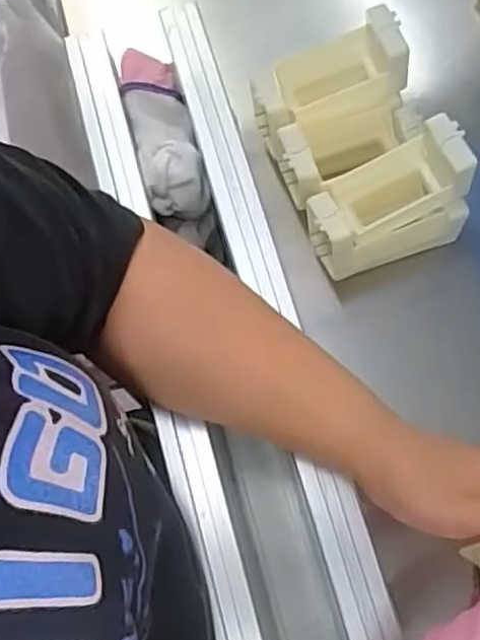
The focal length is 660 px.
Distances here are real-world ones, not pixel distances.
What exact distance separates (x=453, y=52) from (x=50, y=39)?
2.642ft

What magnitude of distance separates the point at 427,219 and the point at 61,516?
37.1cm

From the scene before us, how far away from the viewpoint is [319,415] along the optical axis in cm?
33.5

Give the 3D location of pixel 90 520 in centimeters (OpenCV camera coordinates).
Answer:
(-5.4, 7.4, 25.2)

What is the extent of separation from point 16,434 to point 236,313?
0.488ft

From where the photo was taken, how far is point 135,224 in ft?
1.193

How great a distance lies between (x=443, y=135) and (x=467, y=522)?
0.958ft

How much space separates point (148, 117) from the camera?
1.577 feet

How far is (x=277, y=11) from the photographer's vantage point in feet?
3.936

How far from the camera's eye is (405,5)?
1.065 metres

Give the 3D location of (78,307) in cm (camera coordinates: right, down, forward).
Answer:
(-7.1, -0.5, 30.8)

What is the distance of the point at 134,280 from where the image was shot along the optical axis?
345 millimetres

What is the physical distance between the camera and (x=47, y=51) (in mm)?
506

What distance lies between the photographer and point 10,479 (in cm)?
23.0

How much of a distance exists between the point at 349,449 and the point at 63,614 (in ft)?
0.505

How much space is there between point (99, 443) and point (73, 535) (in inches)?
1.52

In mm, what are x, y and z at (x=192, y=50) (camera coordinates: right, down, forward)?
(-33, -199, 495)

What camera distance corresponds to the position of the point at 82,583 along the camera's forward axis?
242 millimetres
